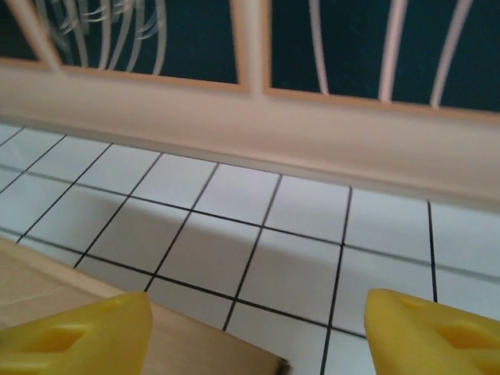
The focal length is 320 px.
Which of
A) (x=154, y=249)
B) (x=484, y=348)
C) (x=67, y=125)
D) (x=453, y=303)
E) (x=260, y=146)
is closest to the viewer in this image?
(x=484, y=348)

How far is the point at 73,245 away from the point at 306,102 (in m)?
0.352

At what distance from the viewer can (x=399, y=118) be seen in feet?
1.274

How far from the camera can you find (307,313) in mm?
319

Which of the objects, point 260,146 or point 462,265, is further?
point 260,146

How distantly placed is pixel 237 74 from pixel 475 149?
31.5cm

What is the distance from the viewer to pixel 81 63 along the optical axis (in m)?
0.490

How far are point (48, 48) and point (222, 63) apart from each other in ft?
0.967

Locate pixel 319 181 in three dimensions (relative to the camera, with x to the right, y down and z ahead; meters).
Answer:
(0.099, -0.008, 0.448)

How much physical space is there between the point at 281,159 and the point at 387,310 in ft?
1.355

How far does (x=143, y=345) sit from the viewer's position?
0.290 ft

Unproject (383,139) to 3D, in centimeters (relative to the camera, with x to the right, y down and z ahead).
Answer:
(17.5, -6.4, 41.2)

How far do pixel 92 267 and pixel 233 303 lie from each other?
176 millimetres

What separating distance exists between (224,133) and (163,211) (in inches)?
6.11

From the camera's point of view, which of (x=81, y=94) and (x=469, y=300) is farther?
(x=81, y=94)

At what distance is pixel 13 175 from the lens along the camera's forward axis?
498 millimetres

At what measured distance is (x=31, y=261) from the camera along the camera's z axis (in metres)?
0.197

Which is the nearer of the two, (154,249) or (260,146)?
(154,249)

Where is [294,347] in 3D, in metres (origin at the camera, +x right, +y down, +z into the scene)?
(0.043, 0.153, 0.297)

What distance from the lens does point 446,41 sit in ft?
1.037

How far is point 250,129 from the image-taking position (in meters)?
0.471

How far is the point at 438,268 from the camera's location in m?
0.344

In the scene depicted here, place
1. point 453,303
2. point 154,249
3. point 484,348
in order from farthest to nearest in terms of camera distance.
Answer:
point 154,249
point 453,303
point 484,348
